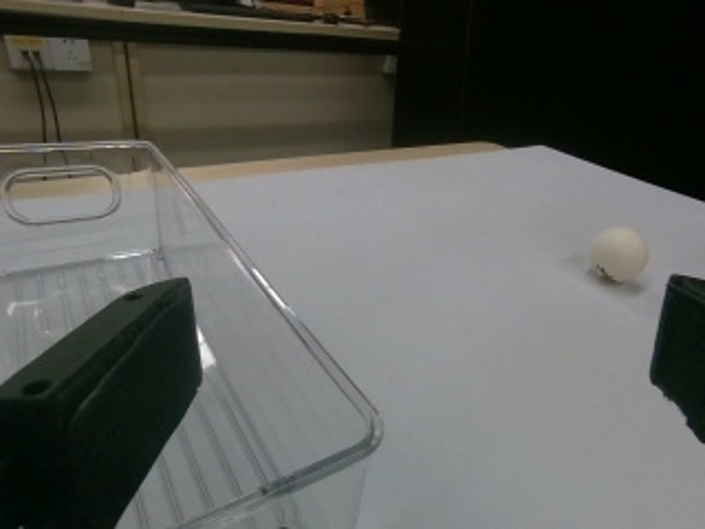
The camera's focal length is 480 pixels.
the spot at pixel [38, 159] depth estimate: 0.267 m
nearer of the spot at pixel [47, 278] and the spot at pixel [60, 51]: the spot at pixel [47, 278]
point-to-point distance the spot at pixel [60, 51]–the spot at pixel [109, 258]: 1.203 m
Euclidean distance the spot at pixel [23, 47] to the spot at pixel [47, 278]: 1.207 m
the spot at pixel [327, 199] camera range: 0.433 m
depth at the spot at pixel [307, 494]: 0.105 m
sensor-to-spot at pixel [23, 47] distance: 1.182 m
